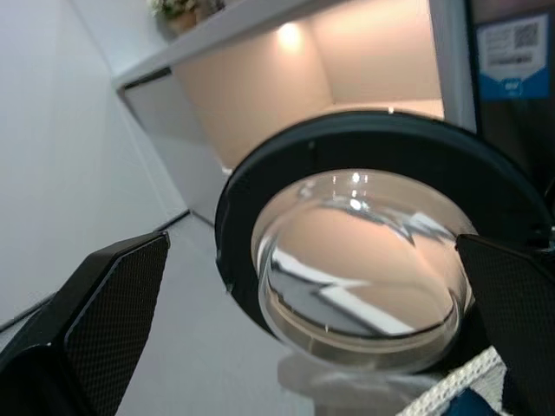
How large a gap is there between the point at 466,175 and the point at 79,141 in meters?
1.54

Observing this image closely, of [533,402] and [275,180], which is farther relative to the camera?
[275,180]

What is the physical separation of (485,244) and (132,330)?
0.320 ft

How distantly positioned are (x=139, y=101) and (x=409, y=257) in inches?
50.40

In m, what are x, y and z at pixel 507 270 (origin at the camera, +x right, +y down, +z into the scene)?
(0.059, 0.015, 0.087)

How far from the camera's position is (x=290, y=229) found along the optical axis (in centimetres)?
39.4

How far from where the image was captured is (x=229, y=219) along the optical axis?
0.45 metres

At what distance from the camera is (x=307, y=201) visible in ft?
1.26

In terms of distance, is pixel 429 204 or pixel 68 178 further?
pixel 68 178

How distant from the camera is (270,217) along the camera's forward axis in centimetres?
41.8

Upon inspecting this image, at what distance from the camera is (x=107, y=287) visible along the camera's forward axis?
0.07 meters

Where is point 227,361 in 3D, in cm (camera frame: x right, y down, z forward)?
(-13.3, 41.0, 92.4)

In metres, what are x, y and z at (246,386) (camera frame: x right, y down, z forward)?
(-0.074, 0.435, 0.844)

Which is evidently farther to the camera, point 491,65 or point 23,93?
point 23,93

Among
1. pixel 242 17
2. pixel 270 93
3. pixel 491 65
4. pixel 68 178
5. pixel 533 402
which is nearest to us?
pixel 533 402

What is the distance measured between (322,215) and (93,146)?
4.689ft

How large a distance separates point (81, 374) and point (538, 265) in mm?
99

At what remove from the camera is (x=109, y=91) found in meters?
1.46

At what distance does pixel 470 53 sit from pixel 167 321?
1.12 m

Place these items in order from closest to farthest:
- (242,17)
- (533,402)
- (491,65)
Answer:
(533,402) → (491,65) → (242,17)

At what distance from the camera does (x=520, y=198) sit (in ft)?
1.10

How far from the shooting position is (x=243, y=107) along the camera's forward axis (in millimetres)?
1005

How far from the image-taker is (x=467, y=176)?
1.109ft
